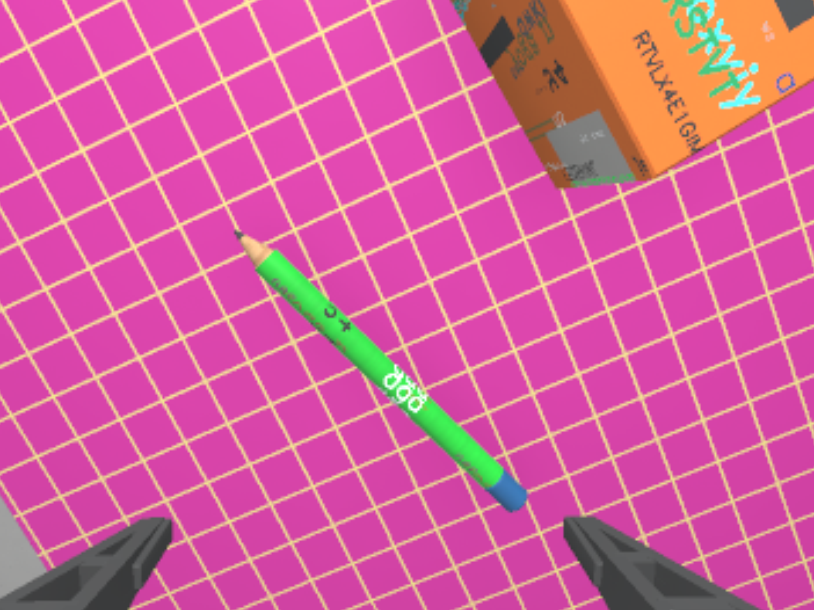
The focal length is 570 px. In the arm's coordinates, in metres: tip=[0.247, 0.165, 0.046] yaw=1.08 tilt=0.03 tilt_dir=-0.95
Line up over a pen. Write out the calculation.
Pen: at (383, 372)
Going straight down, the gripper lands at: (372, 381)
Error right in the image: about 0.004 m
Error up in the image: about 0.007 m
Image right, in the arm's axes = (cos(yaw), sin(yaw)) = (cos(1.08), sin(1.08)) = (0.471, 0.882)
Image up, in the arm's axes = (-sin(yaw), cos(yaw)) = (-0.882, 0.471)
Move = error right * image right + error up * image up = 0.004 * (0.471, 0.882) + 0.007 * (-0.882, 0.471) = (-0.004, 0.007) m
Target = tip + move = (0.247, 0.165) + (-0.004, 0.007) = (0.243, 0.172) m
Distance to move = sqrt((-0.004)^2 + 0.007^2) = 0.008 m
Lined up already (within 0.02 m)? 0.008 < 0.02, so yes
